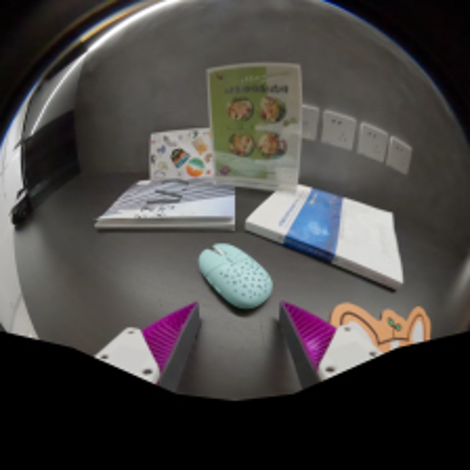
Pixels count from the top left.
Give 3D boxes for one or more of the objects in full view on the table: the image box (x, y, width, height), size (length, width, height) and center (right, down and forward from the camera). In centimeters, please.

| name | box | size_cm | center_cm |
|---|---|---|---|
| mint green computer mouse | [199, 243, 74, 65] | [9.3, 5.1, 3.8] | [-0.2, 5.0, 21.0] |

